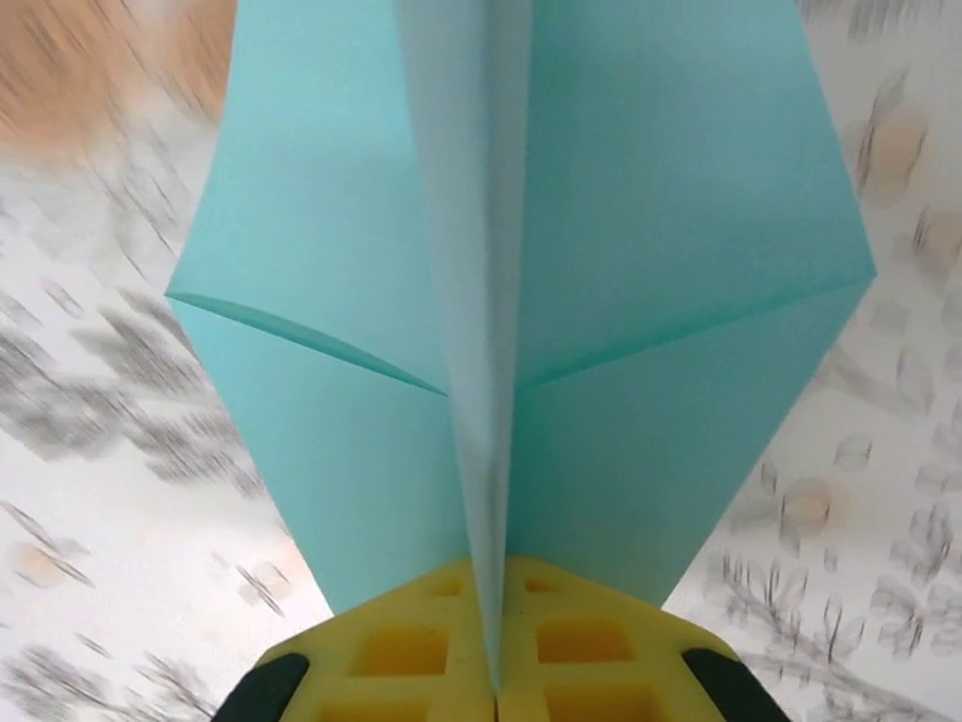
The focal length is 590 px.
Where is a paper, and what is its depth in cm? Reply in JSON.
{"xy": [535, 247], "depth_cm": 9.0}
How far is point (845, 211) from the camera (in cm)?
9.7
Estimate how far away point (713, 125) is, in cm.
9.0
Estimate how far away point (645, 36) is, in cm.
8.9
